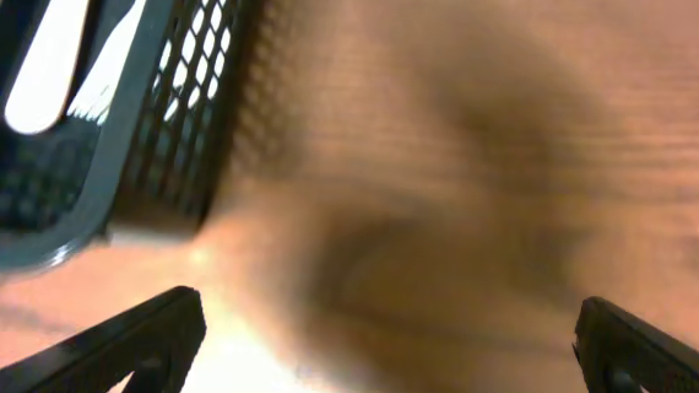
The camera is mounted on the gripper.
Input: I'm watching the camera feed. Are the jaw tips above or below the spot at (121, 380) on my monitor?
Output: above
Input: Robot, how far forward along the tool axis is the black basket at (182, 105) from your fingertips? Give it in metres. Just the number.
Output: 0.06
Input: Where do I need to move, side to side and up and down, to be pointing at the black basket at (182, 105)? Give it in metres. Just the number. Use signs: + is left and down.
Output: (0.07, -0.04)
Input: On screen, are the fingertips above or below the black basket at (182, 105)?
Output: below
